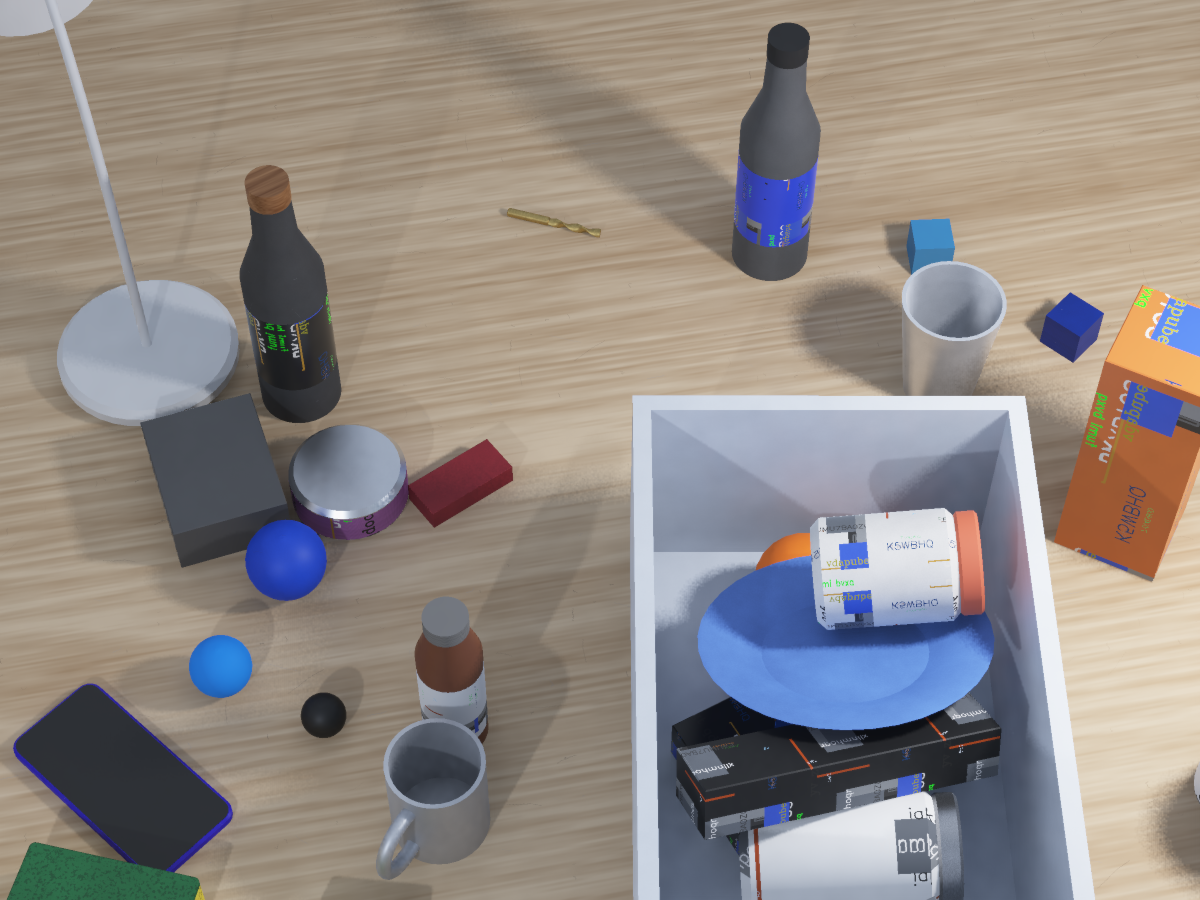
**Question:** At what distance from the camera does the bottle @ (451, 667) appear? A rough figure will do. Reply in plain English.
**Answer:** Roughly 148 cm from the viewpoint.

**Question:** depth of the spot at (1030, 482)
A rough figure will do. Reply in plain English.
**Answer:** Looks like 149 cm.

**Question:** How much distance lies between the spot at (701, 695) and the bottle @ (451, 667), point to point? A rough figure will do. Reply in plain English.
**Answer:** Estimated: 20 cm.

**Question:** Camera distance of the spot at (788, 777)? A rough figure will do. Reply in plain English.
**Answer:** Its depth is about 138 cm.

**Question:** Between the box @ (214, 477) and the block @ (460, 483), how far is it? A rough figure will do. Reply in plain English.
**Answer:** Estimated: 18 cm.

